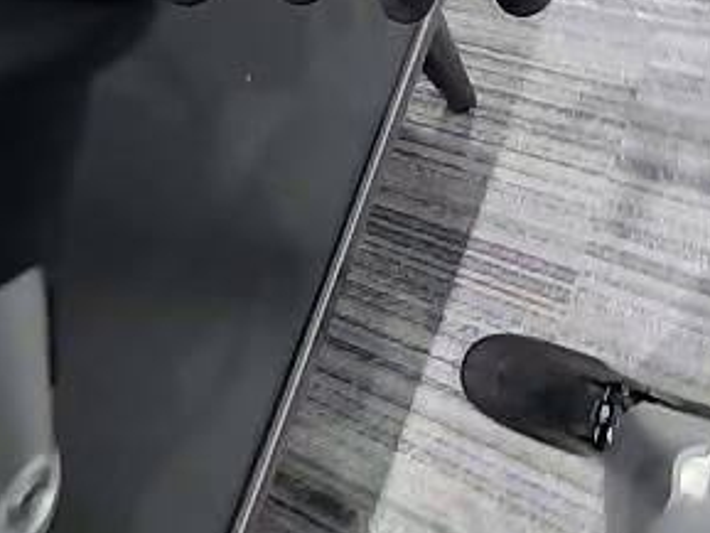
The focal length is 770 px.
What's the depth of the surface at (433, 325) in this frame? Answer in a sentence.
The camera's distance to the surface at (433, 325) comes out to 61 centimeters.

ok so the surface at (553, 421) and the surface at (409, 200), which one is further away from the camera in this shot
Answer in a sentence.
Of the pair the surface at (553, 421) and the surface at (409, 200), the one farther out is the surface at (409, 200).

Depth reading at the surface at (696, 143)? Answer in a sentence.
The distance between the lens and the surface at (696, 143) is 57 centimeters.

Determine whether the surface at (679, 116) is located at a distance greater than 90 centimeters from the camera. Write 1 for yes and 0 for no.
0

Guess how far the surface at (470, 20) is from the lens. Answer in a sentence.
The estimated depth of the surface at (470, 20) from the camera is 63 centimeters.

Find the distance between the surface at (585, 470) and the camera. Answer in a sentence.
The distance between the lens and the surface at (585, 470) is 56 centimeters.

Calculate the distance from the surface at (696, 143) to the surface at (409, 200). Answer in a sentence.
The distance from the surface at (696, 143) to the surface at (409, 200) is 22 centimeters.

